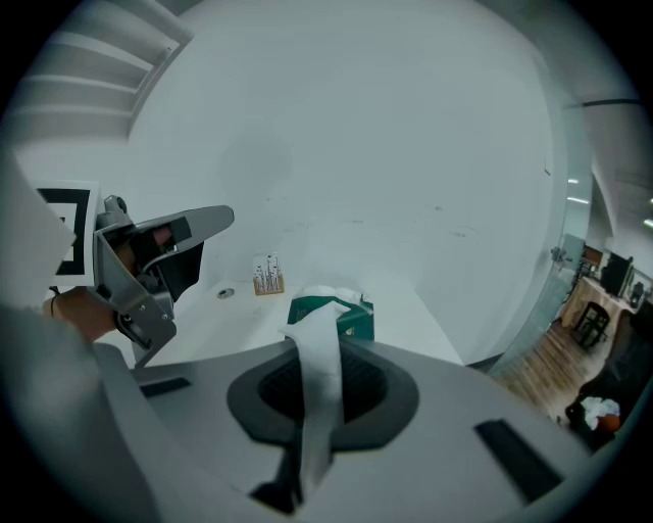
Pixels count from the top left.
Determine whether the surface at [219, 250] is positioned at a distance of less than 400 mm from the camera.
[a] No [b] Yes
a
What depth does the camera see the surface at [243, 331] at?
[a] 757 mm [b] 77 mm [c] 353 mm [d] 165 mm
c
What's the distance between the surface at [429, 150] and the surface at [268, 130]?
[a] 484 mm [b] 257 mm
a
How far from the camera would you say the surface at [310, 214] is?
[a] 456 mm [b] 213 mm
a
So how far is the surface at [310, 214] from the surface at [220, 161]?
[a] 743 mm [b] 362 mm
b
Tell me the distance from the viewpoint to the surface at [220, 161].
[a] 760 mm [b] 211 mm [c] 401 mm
c
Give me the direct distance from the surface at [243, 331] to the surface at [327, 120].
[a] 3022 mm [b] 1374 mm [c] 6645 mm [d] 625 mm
d
